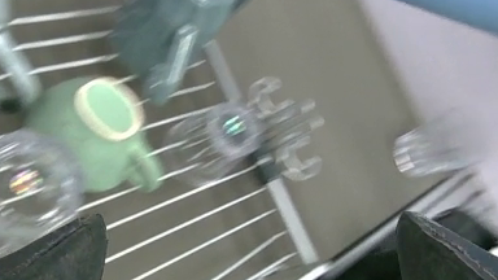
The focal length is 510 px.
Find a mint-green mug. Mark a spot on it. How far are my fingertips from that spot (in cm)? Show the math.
Where the fingertips would meet: at (249, 225), depth ≈ 14.9 cm
Mint-green mug: at (94, 114), depth ≈ 36.1 cm
Forward = object depth − fingertip depth = 36.1 − 14.9 = 21.2 cm
Right of the fingertips ≈ -11.0 cm
Down from the fingertips ≈ -5.2 cm
Total distance = √(forward² + right² + down²) = √(21.2² + (-11.0)² + (-5.2)²) = 24.4 cm
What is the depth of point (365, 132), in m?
0.70
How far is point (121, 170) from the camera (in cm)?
39.5
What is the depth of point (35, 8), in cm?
43.6
